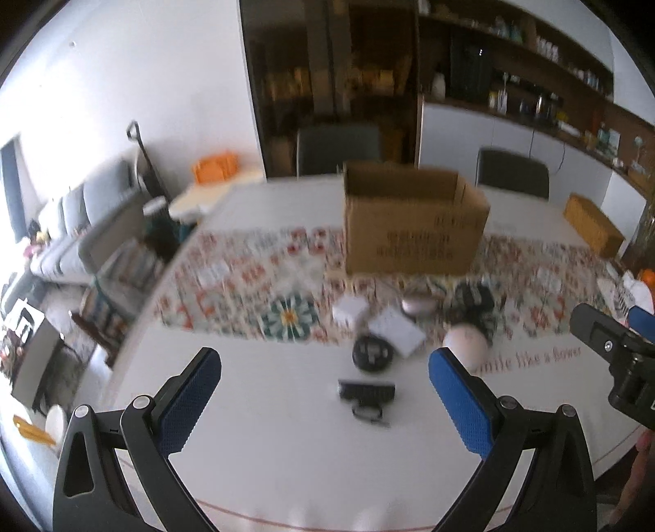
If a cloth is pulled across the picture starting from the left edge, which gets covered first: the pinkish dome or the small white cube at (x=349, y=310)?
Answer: the small white cube
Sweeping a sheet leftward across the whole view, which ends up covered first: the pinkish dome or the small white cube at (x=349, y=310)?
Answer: the pinkish dome
